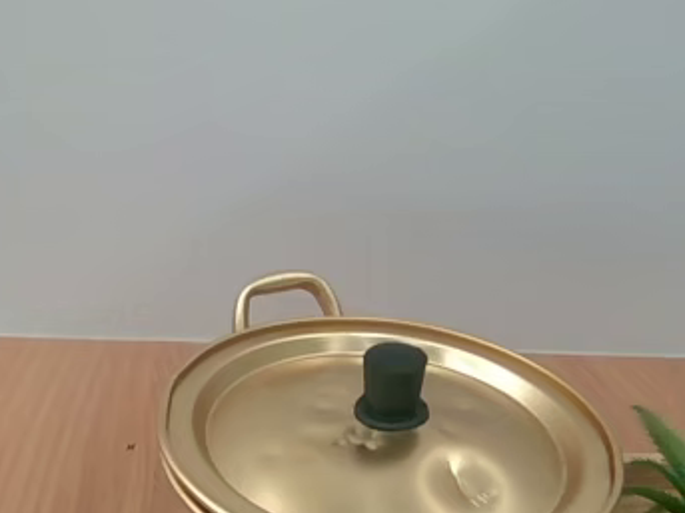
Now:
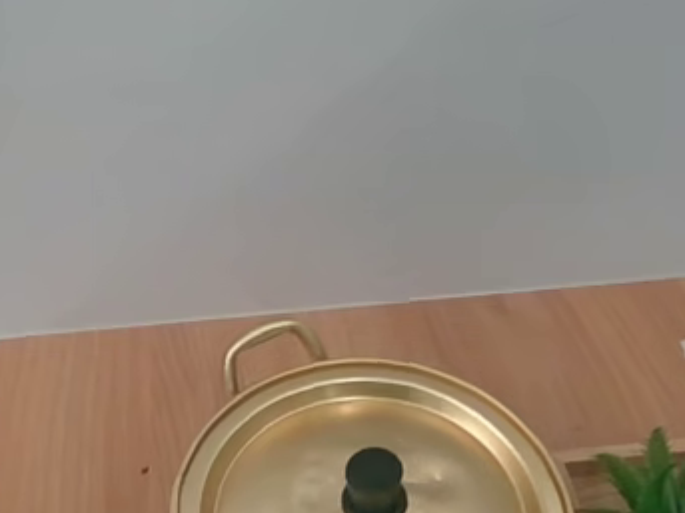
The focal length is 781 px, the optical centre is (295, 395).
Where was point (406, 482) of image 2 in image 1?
[427, 401]
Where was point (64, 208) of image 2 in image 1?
[93, 191]
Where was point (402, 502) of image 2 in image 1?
[423, 412]
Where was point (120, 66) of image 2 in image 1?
[172, 43]
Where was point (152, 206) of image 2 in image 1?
[179, 200]
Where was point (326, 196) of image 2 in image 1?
[350, 212]
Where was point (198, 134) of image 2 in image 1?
[235, 126]
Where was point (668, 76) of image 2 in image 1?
[681, 124]
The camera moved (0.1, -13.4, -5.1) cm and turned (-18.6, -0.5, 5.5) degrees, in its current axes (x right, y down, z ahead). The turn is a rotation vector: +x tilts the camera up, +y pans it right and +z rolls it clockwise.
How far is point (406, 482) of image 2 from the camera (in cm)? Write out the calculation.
Same point in image 1: (427, 401)
Lens distortion: small
With the camera's turn undone = (427, 401) rotated by (18.6, 0.5, -5.5) degrees = (429, 125)
Disparity in y = 125 - 482 = -357 px
Pixels from centre = 125 - 395 = -270 px
Depth = (focal length * move down - pixels from centre * move ahead) / disparity = (781 * (-13.4) - (-270) * (-5.1)) / (-357) = (-10465.4 - 1377) / (-357) = -11842.4 / (-357) = 33.2 cm
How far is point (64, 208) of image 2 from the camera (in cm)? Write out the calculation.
Same point in image 1: (93, 191)
Lens distortion: small
With the camera's turn undone = (93, 191) rotated by (18.6, 0.5, -5.5) degrees = (36, -90)
Disparity in y = -90 - 208 = -298 px
Pixels from centre = -90 - 395 = -485 px
Depth = (focal length * move down - pixels from centre * move ahead) / disparity = (781 * (-13.4) - (-485) * (-5.1)) / (-298) = (-10465.4 - 2473.5) / (-298) = -12938.9 / (-298) = 43.4 cm
